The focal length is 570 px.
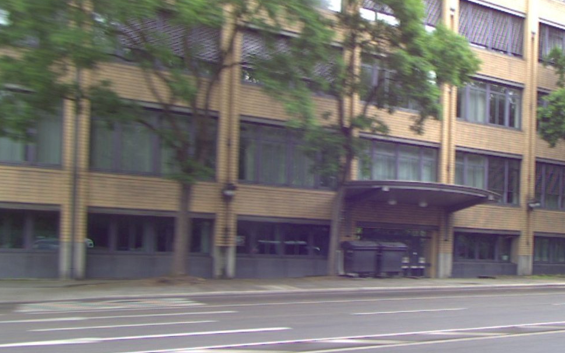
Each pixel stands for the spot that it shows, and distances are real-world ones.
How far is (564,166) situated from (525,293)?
2190 centimetres

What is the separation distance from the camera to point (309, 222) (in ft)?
91.7

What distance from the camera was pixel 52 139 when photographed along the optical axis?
79.5 ft

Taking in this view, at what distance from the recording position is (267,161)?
89.5 ft

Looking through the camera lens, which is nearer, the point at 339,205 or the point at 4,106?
the point at 4,106

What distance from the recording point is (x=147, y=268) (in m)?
24.6

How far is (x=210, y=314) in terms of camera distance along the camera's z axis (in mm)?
11168

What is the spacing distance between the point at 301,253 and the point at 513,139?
14.3 meters

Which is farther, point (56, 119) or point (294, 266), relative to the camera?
point (294, 266)

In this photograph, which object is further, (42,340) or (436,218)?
(436,218)

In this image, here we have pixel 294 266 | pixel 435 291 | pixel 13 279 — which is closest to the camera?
pixel 435 291

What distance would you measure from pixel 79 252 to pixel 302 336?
17156 mm

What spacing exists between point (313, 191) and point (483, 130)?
1105 cm

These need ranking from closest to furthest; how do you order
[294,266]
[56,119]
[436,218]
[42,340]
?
[42,340]
[56,119]
[294,266]
[436,218]

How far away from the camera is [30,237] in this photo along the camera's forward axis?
23.8 metres

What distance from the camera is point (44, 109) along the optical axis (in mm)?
19678

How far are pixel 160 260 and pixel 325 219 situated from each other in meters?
7.70

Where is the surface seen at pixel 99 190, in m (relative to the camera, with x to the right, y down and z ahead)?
(-7.08, 0.61, 23.94)

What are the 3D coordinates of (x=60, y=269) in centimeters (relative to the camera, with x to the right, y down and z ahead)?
(-832, 346, 2305)

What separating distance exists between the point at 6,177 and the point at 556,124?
23353 millimetres

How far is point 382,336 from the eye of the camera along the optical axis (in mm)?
8211

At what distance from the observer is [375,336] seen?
824cm

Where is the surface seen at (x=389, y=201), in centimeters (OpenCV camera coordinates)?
(544, 121, 2872)
